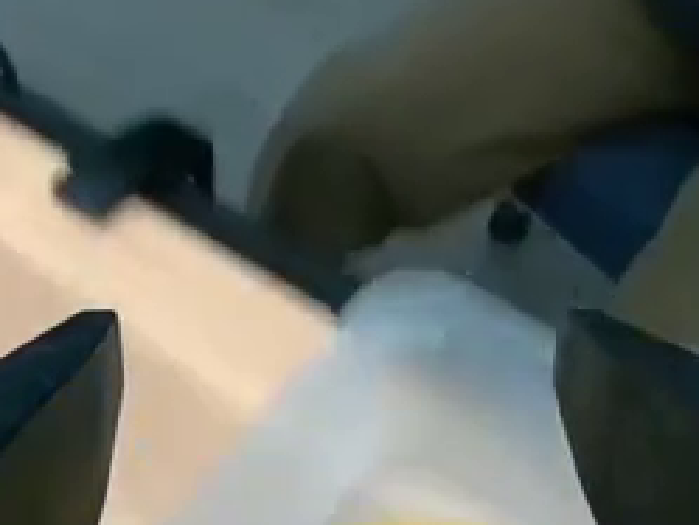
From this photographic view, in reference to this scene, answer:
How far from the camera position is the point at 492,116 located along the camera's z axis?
865 mm

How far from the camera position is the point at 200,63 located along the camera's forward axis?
1.825m

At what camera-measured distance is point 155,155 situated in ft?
1.085

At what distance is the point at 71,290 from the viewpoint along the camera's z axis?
0.292m

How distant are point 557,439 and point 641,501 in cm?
18.2

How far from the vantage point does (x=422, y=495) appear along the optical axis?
0.830ft

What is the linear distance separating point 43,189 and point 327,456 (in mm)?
147

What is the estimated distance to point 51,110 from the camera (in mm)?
354

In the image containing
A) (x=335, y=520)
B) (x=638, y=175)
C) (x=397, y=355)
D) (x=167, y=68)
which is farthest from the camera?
(x=167, y=68)

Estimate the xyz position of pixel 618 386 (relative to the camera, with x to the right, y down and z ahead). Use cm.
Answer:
(2.6, 1.2, 9.5)

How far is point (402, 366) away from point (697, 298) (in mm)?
473

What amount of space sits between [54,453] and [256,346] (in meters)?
0.202

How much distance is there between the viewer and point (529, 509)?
9.92 inches

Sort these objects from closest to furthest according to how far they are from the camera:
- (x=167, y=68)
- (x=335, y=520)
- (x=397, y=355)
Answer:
(x=335, y=520) → (x=397, y=355) → (x=167, y=68)

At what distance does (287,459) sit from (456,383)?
0.185ft

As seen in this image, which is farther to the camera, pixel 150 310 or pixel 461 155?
pixel 461 155

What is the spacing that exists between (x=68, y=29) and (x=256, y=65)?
42.6cm

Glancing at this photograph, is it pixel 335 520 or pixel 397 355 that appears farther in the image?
pixel 397 355

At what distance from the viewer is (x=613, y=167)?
865 millimetres

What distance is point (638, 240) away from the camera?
0.830 m

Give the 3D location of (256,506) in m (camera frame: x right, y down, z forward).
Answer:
(-0.026, 0.065, 0.248)

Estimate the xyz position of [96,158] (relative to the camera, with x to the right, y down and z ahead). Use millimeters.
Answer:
(-94, -39, 329)

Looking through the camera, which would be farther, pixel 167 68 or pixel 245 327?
pixel 167 68
